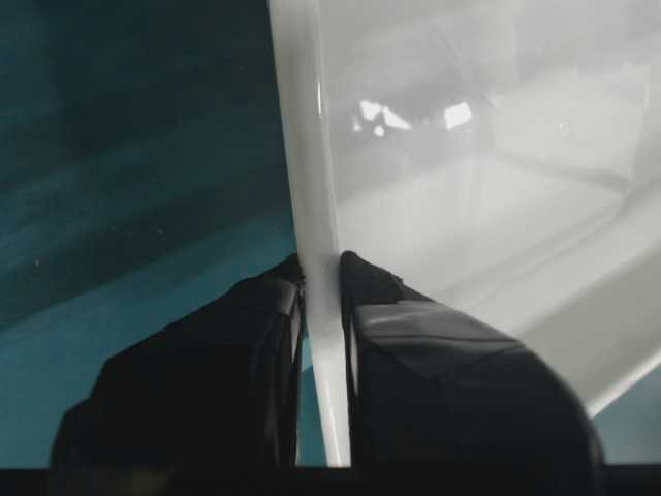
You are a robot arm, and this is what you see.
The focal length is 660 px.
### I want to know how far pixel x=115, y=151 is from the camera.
roughly 0.146m

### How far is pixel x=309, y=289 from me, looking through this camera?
roughly 0.151m

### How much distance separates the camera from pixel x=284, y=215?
roughly 0.175m

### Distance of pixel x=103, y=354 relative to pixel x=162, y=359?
roughly 0.080m

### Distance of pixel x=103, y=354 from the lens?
roughly 0.163m

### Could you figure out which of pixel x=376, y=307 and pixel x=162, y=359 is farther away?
pixel x=376, y=307

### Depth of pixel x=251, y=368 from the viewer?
roughly 0.092m

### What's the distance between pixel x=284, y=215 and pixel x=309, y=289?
roughly 0.031m

